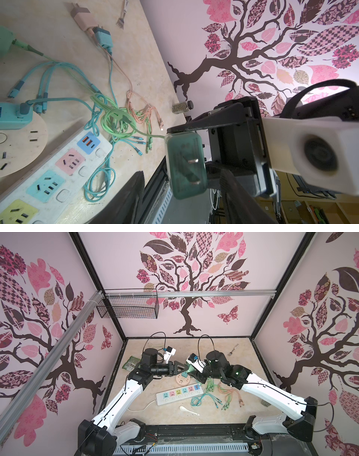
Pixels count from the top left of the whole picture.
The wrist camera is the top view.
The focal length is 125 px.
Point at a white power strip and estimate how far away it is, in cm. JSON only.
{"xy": [49, 174], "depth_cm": 20.8}
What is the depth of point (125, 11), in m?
0.51
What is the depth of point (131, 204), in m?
0.07
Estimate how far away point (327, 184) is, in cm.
7.6
